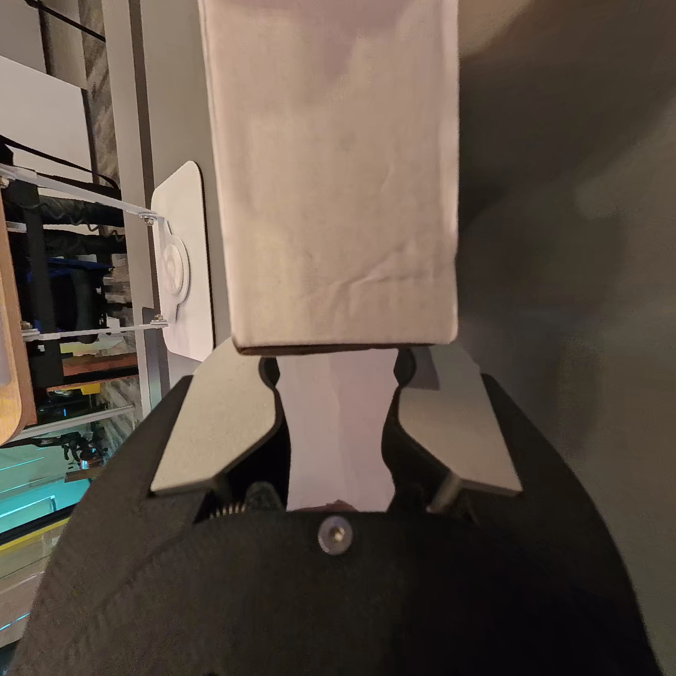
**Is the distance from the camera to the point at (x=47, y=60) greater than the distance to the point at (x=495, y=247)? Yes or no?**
yes

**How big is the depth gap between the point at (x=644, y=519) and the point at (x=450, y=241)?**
4.0 cm

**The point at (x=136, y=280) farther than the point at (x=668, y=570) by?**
41.6 cm

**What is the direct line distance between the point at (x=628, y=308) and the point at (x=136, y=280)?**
63.7 cm

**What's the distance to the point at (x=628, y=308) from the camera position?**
10.2 cm

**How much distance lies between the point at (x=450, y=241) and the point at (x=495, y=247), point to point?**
7.9 cm

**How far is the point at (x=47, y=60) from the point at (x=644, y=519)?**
656.9 cm

